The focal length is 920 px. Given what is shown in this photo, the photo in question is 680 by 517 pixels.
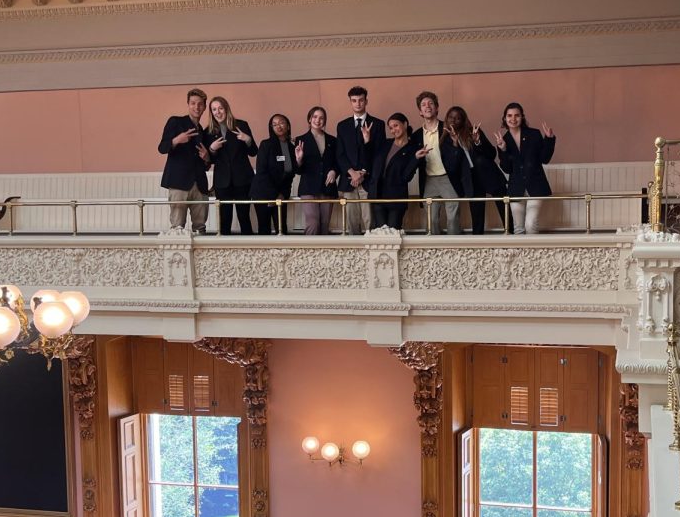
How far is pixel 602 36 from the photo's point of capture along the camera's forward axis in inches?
420

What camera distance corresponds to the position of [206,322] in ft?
30.1

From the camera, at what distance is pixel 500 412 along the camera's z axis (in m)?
11.1

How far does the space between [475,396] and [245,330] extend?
3.51 meters

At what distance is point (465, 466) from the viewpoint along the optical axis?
1104 cm

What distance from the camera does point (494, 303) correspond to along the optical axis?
8142 millimetres

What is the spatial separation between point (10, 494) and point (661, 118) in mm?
9680

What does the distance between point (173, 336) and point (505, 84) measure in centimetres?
503

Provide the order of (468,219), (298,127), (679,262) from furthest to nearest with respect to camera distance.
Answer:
(298,127) → (468,219) → (679,262)

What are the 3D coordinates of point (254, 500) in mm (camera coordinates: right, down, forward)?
(-1070, 3042, 11530)

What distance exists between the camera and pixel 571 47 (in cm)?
1081

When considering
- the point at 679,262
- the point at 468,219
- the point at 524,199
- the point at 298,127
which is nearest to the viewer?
the point at 679,262

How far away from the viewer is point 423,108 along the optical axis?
8836 mm

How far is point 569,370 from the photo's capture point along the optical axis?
1075 cm

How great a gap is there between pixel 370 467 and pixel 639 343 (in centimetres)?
578

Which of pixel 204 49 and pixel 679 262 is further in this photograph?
pixel 204 49

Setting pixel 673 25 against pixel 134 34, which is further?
pixel 134 34

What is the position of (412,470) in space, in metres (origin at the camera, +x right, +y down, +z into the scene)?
(0.87, 2.55, 10.94)

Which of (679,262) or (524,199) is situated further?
(524,199)

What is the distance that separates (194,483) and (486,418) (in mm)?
4022

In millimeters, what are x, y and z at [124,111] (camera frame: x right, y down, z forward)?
(-2887, -1967, 12801)

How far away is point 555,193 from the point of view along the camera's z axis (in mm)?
10788

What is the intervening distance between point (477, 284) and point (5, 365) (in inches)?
288
